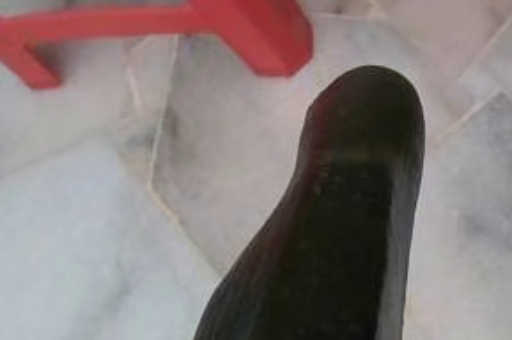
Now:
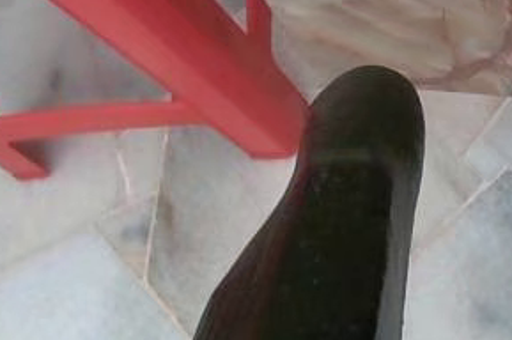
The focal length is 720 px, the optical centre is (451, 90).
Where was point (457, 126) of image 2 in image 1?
[452, 49]
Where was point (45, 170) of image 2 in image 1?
[57, 80]
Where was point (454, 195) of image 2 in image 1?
[447, 115]
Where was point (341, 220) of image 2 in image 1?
on the gripper
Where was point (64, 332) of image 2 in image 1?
[71, 230]
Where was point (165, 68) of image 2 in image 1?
out of view
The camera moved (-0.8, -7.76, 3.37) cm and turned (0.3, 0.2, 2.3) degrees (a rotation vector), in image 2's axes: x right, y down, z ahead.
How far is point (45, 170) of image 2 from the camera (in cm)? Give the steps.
Same point in image 1: (57, 80)
Lens distortion: small
Without the rotation = (57, 80) rotated by (-0.3, -0.2, -2.3) degrees = (54, 100)
Disparity in y = 100 - 170 = -70 px
Pixels from centre = 100 - 90 = 10 px
Depth = (focal length · move down - pixels from centre · move ahead) / disparity = (720 · (-7.76) - 10 · 3.37) / (-70) = (-5587.2 - 33.7) / (-70) = -5620.9 / (-70) = 80.3 cm
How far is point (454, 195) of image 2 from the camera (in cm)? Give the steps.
Same point in image 1: (447, 115)
Lens distortion: small
Without the rotation = (447, 115) rotated by (-0.3, -0.2, -2.3) degrees = (446, 119)
Disparity in y = 119 - 195 = -76 px
Pixels from centre = 119 - 90 = 29 px
Depth = (focal length · move down - pixels from centre · move ahead) / disparity = (720 · (-7.76) - 29 · 3.37) / (-76) = (-5587.2 - 97.73) / (-76) = -5684.93 / (-76) = 74.8 cm
